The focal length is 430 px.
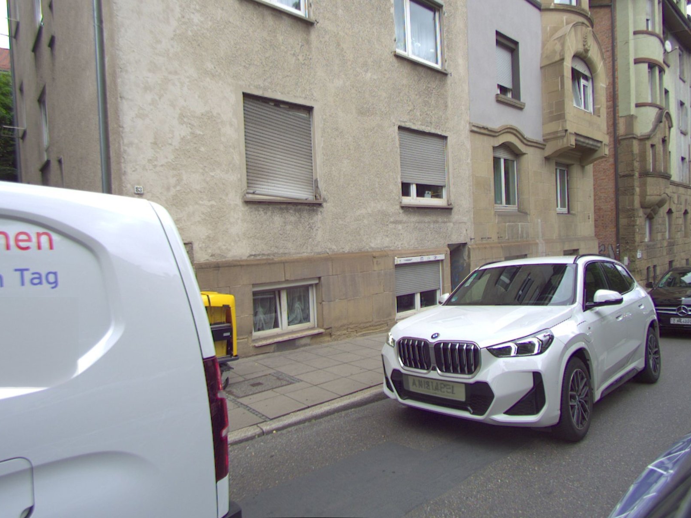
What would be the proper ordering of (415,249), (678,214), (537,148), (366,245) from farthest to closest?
(678,214) > (537,148) > (415,249) > (366,245)

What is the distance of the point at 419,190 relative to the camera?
12.2m

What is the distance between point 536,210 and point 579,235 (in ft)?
11.3

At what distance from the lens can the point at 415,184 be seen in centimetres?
994

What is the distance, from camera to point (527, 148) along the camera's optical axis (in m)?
13.4

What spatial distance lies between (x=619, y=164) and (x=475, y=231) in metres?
14.1

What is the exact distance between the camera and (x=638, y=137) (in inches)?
812

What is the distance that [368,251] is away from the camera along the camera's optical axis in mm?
8659

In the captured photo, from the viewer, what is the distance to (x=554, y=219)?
14.8 metres

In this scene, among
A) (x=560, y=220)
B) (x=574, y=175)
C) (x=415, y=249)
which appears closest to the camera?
(x=415, y=249)

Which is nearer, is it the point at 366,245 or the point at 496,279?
the point at 496,279

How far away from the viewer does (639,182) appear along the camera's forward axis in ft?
67.7

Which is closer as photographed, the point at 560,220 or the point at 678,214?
the point at 560,220

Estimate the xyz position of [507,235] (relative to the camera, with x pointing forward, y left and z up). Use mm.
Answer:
(12602, -4650, 655)

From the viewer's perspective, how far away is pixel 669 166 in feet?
73.5

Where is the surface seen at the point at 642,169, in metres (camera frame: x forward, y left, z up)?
(21.07, -13.98, 4.04)

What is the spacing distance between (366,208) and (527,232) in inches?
275

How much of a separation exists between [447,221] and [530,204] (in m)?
4.49

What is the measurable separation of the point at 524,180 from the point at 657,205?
42.7 feet

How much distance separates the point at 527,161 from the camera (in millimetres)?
13580

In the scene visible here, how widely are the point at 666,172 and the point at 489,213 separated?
15.0 meters

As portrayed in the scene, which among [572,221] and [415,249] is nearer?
[415,249]

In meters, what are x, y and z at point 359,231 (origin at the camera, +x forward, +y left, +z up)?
(8.53, -0.28, 0.53)
